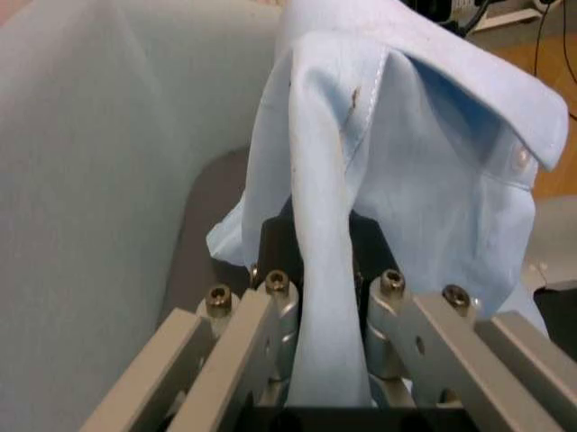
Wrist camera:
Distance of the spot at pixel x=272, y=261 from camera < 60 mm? No
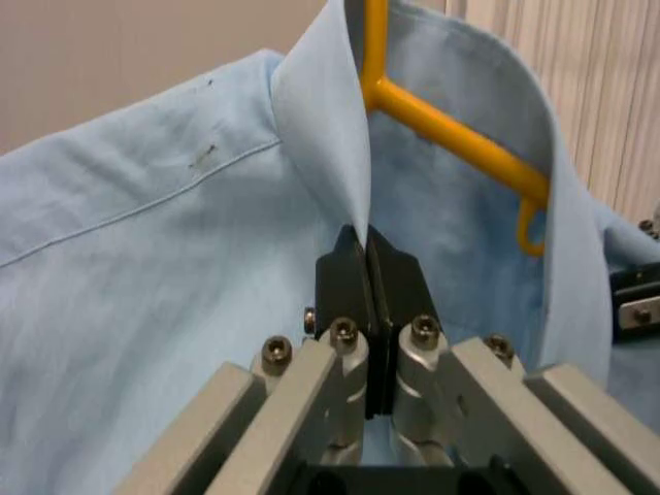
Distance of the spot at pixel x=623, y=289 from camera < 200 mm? Yes
